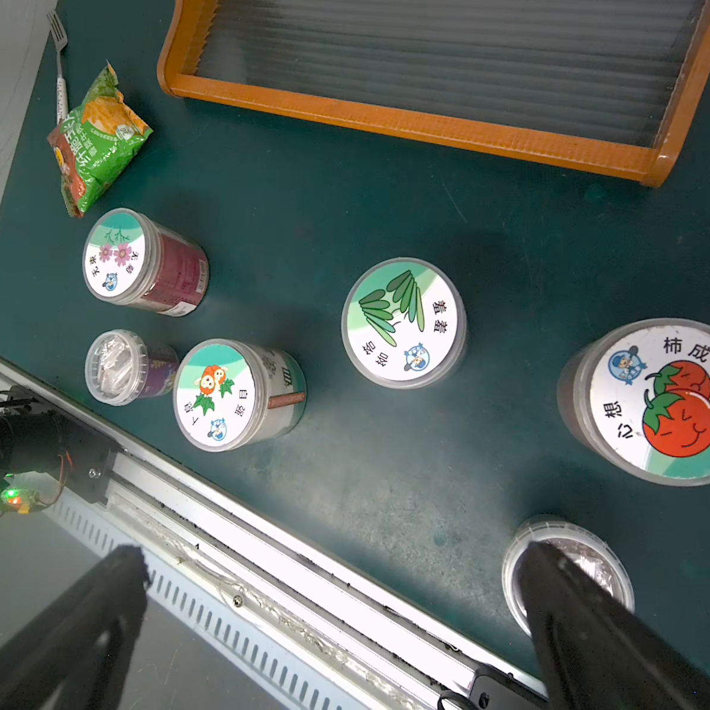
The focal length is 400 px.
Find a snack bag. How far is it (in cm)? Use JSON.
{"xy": [102, 134], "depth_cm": 46.8}
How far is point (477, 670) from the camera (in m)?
0.303
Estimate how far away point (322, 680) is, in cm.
34.6
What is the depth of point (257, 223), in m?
0.426
